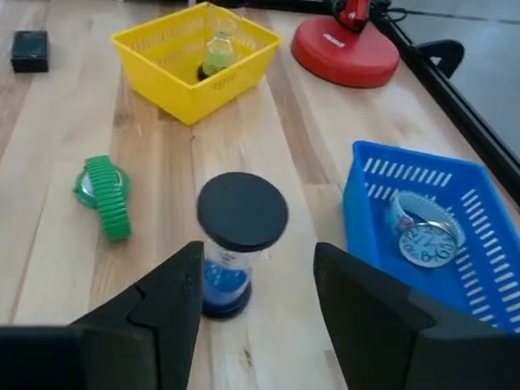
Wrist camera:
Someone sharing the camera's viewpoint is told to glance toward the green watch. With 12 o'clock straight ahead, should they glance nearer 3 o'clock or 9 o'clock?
9 o'clock
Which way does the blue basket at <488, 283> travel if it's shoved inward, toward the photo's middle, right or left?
left
